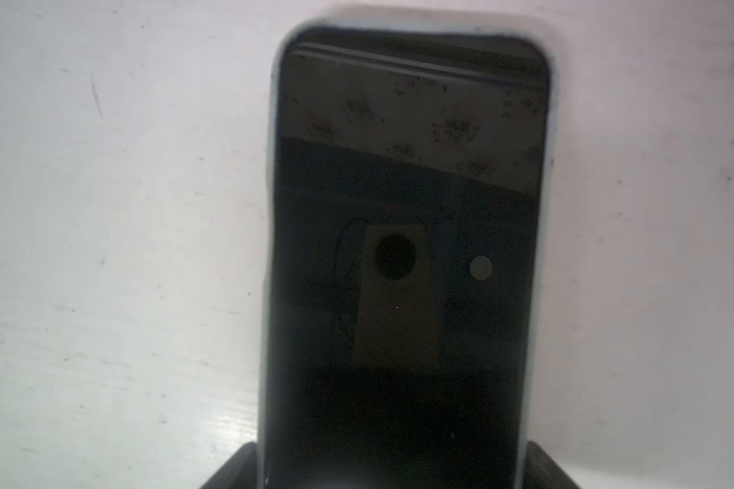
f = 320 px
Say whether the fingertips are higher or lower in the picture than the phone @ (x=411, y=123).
The fingertips are lower in the picture.
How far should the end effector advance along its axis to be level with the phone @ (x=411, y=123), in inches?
That'd be 1.2 in.
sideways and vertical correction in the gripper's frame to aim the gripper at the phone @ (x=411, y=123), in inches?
Shift 0.3 in to the right and 3.3 in up.
